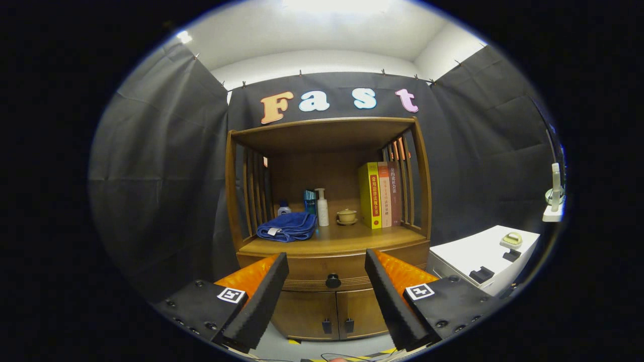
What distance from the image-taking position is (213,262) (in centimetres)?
74.2

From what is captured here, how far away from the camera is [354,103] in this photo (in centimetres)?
116.8

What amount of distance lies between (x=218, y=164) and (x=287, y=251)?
95.8cm

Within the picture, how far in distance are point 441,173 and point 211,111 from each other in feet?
6.12

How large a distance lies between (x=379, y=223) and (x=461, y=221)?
3.568ft

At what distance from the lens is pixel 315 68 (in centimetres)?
121.5

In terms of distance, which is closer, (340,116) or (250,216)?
(250,216)

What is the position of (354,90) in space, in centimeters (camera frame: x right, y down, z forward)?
(25.4, -97.5, 118.2)

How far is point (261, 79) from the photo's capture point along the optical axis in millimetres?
1198

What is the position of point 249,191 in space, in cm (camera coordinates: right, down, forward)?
(-28.3, 1.7, 56.9)

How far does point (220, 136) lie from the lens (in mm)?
1007

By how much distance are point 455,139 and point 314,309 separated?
1.69 m

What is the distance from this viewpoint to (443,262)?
427 millimetres

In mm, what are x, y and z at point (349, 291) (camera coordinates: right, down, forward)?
(67, 334, 370)

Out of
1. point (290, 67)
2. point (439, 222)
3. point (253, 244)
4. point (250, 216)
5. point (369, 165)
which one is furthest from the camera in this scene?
point (290, 67)

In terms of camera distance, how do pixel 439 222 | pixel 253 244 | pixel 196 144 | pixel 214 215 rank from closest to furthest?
1. pixel 253 244
2. pixel 196 144
3. pixel 214 215
4. pixel 439 222

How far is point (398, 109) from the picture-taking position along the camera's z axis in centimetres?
115.9

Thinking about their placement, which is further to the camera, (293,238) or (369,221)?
(369,221)

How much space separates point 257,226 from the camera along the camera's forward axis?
56.8 centimetres

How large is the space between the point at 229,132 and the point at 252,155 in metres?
0.17

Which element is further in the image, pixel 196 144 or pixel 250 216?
pixel 196 144

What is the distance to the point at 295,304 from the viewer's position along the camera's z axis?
370mm

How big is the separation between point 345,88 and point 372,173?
1.10m
